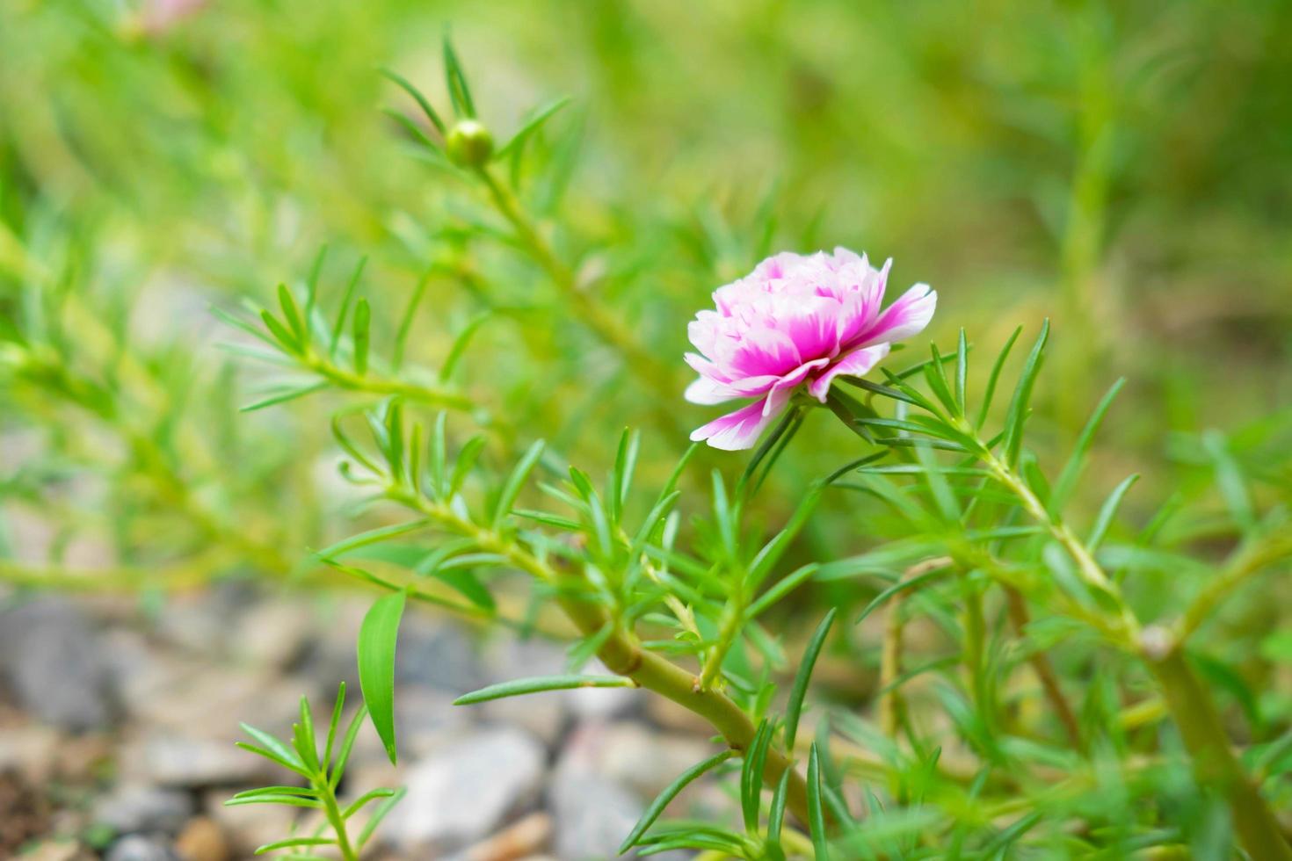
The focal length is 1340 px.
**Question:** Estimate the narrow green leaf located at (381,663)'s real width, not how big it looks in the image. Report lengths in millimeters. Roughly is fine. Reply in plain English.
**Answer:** The real width of the narrow green leaf located at (381,663) is roughly 4 mm.

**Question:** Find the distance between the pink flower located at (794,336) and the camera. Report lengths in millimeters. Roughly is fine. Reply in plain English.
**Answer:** The camera depth at the pink flower located at (794,336) is 167 mm.

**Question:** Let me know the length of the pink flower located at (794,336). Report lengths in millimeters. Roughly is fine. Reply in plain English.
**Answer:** The estimate for the length of the pink flower located at (794,336) is 33 mm.

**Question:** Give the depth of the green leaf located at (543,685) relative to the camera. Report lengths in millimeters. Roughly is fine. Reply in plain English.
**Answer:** The range from the camera to the green leaf located at (543,685) is 172 mm.

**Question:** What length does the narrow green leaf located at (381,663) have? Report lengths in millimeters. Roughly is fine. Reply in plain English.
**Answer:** Judging from the image, the narrow green leaf located at (381,663) is about 21 mm long.

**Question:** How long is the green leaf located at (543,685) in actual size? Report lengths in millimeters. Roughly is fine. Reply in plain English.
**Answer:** The actual length of the green leaf located at (543,685) is close to 23 mm.

